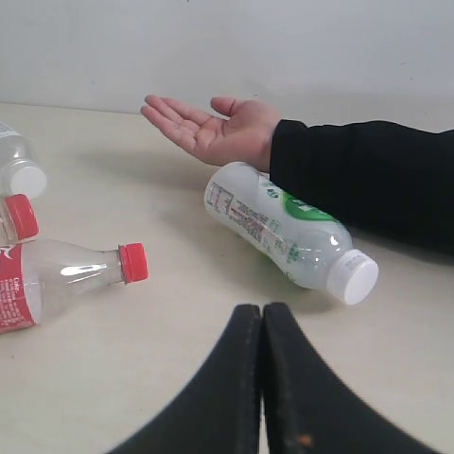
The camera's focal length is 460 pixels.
Query: Tell me the width of the bottle at (308,243) in the real world.
Result: 54 mm
Query: At what distance from the camera does the bottle at (308,243) appear?
Result: 355 mm
Query: What's the real length of the bottle at (308,243), longest dimension?
Result: 171 mm
